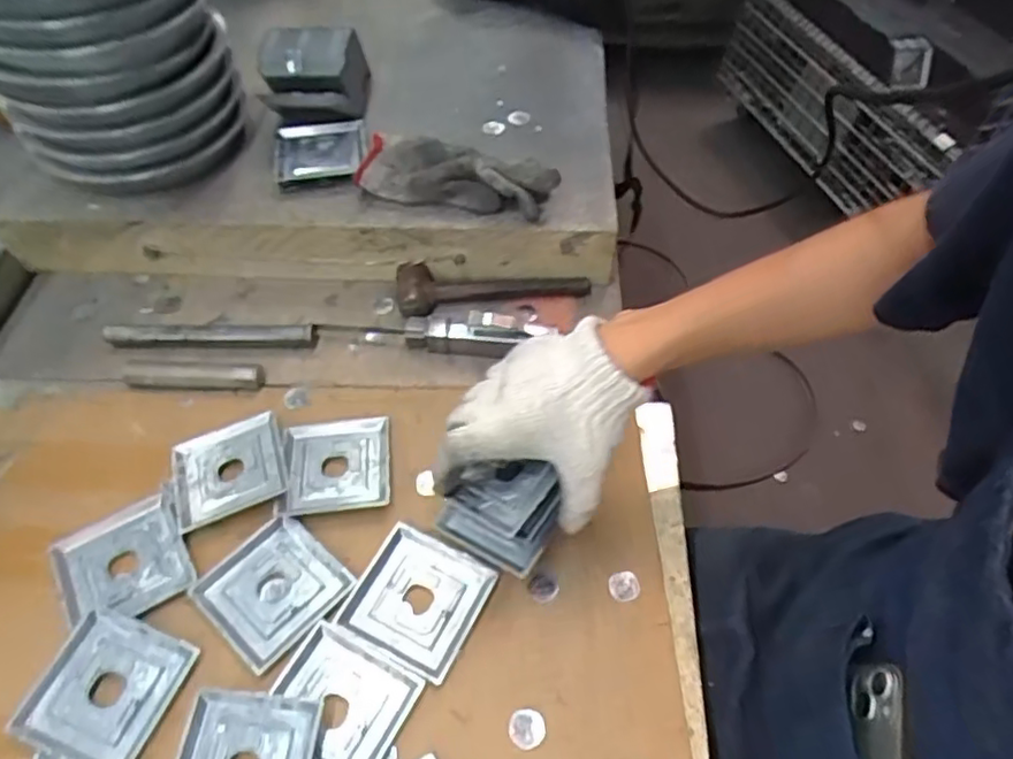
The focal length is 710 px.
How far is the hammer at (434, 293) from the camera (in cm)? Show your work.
Opposite edges: (394, 287), (592, 287)
Actual size parallel to the image plane: about 19.8 cm
Size in the image = 592 - 394 = 198 px
Distance from the camera = focal length * actual size / size in the image = 710 * 19.8 / 198 = 71.0 cm
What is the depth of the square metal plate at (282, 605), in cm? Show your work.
Opposite edges: (221, 634), (321, 543)
Actual size parallel to the image plane: about 10.1 cm
Size in the image = sqrt((321 - 221)^2 + (634 - 543)^2) = 135 px
Distance from the camera = focal length * actual size / size in the image = 710 * 10.1 / 135 = 53.1 cm
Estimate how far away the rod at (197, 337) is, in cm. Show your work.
Opposite edges: (102, 336), (316, 336)
Actual size parallel to the image plane: about 20.6 cm
Size in the image = 316 - 102 = 214 px
Distance from the camera = focal length * actual size / size in the image = 710 * 20.6 / 214 = 68.3 cm
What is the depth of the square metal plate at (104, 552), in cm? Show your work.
Opposite edges: (61, 599), (183, 539)
Actual size parallel to the image plane: about 10.4 cm
Size in the image = sqrt((183 - 61)^2 + (599 - 539)^2) = 136 px
Distance from the camera = focal length * actual size / size in the image = 710 * 10.4 / 136 = 54.3 cm
